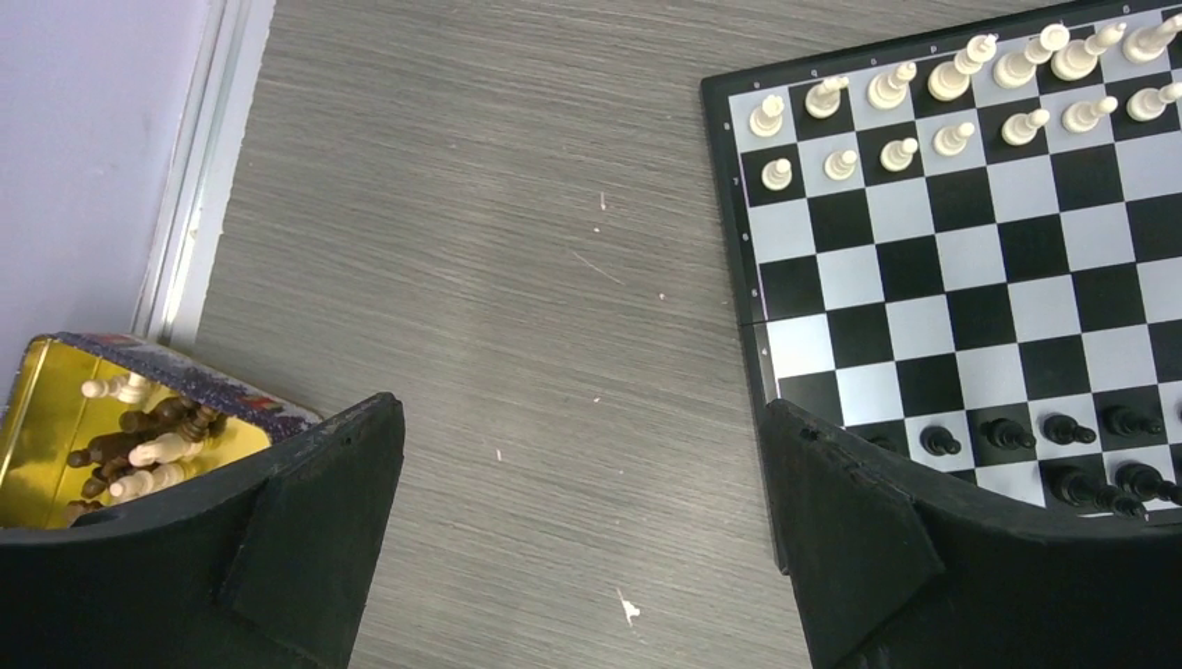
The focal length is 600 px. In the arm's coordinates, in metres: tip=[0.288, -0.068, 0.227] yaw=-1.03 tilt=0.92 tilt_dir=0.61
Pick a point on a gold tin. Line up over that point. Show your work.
Gold tin: pixel (43, 420)
Going straight down, the gripper lands at: (621, 385)
Gap right in the picture ≈ -0.369 m
Gap up in the picture ≈ -0.022 m
Picture right, in the arm's axes = (cos(yaw), sin(yaw)) = (cos(-1.03), sin(-1.03)) = (0.515, -0.857)
Picture up, in the arm's axes = (-sin(yaw), cos(yaw)) = (0.857, 0.515)
Move = gap right * picture right + gap up * picture up = -0.369 * (0.515, -0.857) + (-0.022) * (0.857, 0.515) = (-0.209, 0.305) m
Goal = tip + move = (0.288, -0.068) + (-0.209, 0.305) = (0.079, 0.237) m
Length of the move = sqrt((-0.209)^2 + 0.305^2) = 0.370 m
Lined up before the move (within 0.02 m)? 0.370 >= 0.02, so no
